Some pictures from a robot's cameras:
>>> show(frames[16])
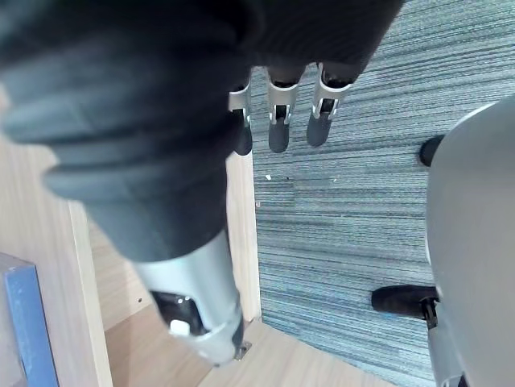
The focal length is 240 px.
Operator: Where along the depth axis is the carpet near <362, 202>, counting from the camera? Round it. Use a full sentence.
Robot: The range from the camera to the carpet near <362, 202> is 57 cm.
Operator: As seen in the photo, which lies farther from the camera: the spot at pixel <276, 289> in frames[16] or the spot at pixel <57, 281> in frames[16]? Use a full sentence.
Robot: Depth comparison of the spot at pixel <276, 289> in frames[16] and the spot at pixel <57, 281> in frames[16]: the farther is the spot at pixel <276, 289> in frames[16].
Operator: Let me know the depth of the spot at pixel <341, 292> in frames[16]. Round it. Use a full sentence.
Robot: The camera depth at the spot at pixel <341, 292> in frames[16] is 62 cm.
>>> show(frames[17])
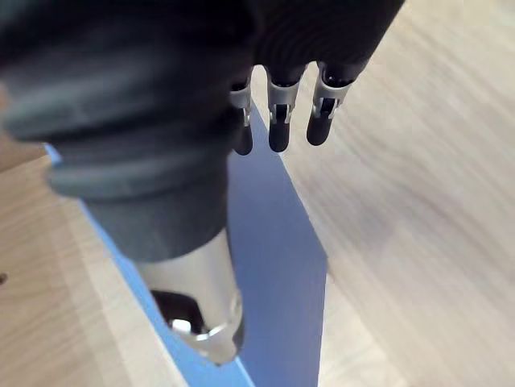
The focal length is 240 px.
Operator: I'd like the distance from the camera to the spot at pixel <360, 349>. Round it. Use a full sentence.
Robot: In camera coordinates, the spot at pixel <360, 349> has a depth of 28 cm.
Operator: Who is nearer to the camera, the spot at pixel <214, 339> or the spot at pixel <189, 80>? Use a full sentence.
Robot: Of the spot at pixel <189, 80> and the spot at pixel <214, 339>, the one nearer the lens is the spot at pixel <189, 80>.
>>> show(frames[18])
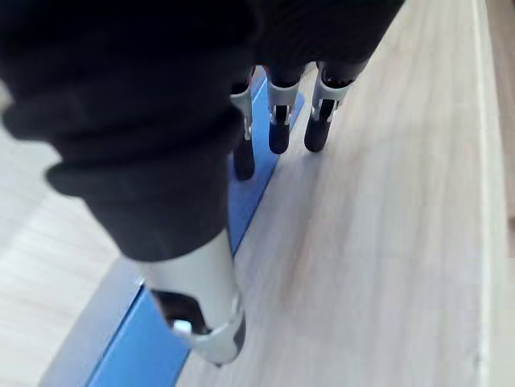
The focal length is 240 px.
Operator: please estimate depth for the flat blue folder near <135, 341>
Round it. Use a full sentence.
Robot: The distance between the lens and the flat blue folder near <135, 341> is 12 cm.
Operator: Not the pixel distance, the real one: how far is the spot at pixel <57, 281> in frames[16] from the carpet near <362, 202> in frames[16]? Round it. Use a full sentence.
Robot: The actual distance between the spot at pixel <57, 281> in frames[16] and the carpet near <362, 202> in frames[16] is close to 59 cm.
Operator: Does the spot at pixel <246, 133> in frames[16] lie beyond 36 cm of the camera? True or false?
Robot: False.
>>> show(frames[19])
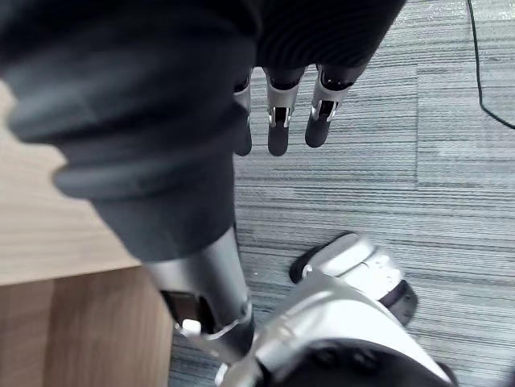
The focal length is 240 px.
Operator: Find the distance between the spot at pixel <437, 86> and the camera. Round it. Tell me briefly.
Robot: The spot at pixel <437, 86> sits 58 cm from the camera.
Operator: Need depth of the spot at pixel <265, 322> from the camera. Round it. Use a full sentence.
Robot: The spot at pixel <265, 322> is at a depth of 15 cm.
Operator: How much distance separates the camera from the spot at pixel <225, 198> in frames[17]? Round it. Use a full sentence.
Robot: The spot at pixel <225, 198> in frames[17] has a depth from the camera of 6 cm.
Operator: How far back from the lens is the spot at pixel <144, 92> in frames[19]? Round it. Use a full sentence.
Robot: Measured from the camera, the spot at pixel <144, 92> in frames[19] is 4 cm away.
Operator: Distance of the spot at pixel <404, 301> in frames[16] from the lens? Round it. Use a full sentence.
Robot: The camera sees the spot at pixel <404, 301> in frames[16] at a depth of 54 cm.
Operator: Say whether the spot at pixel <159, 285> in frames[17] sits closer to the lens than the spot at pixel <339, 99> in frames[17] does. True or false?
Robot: True.
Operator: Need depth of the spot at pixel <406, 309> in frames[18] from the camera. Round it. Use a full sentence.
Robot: The range from the camera to the spot at pixel <406, 309> in frames[18] is 8 cm.
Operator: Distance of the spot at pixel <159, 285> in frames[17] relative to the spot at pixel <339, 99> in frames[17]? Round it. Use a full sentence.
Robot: Measured point to point, the spot at pixel <339, 99> in frames[17] and the spot at pixel <159, 285> in frames[17] are 11 cm apart.
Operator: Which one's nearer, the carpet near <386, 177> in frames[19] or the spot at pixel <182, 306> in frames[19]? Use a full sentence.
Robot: For the carpet near <386, 177> in frames[19] versus the spot at pixel <182, 306> in frames[19], closer to the camera is the spot at pixel <182, 306> in frames[19].
